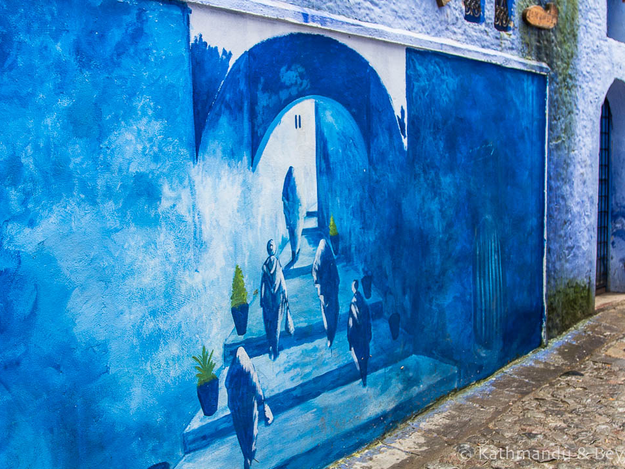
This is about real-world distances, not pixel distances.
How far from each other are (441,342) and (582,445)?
1.16 metres

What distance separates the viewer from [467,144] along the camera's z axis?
194 inches

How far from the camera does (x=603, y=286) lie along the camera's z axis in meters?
8.48

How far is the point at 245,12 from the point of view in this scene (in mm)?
3063

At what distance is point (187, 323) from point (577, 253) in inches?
203

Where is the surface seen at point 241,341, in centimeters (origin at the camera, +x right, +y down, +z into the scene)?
(-36, 54, 315)

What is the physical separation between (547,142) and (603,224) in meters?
2.97

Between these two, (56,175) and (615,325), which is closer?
(56,175)

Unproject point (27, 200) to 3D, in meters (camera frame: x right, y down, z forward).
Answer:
(-1.07, -0.13, 2.32)

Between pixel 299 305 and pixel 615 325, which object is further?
pixel 615 325

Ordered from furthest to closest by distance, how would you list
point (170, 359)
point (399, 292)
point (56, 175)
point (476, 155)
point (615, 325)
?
point (615, 325) > point (476, 155) > point (399, 292) > point (170, 359) > point (56, 175)

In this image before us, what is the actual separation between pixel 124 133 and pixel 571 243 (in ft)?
17.5

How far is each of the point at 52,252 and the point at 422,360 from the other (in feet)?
9.39

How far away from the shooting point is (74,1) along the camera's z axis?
95.9 inches

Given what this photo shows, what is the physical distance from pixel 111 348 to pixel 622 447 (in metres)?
3.21

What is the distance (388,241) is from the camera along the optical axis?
414 cm

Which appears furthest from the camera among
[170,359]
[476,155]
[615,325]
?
[615,325]

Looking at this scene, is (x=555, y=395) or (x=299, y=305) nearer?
(x=299, y=305)

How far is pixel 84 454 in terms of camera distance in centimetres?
253

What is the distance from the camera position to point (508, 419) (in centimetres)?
441

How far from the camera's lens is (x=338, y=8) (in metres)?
3.65

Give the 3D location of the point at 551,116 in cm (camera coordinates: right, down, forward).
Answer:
(235, -116, 613)

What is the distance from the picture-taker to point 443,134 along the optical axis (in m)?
4.63
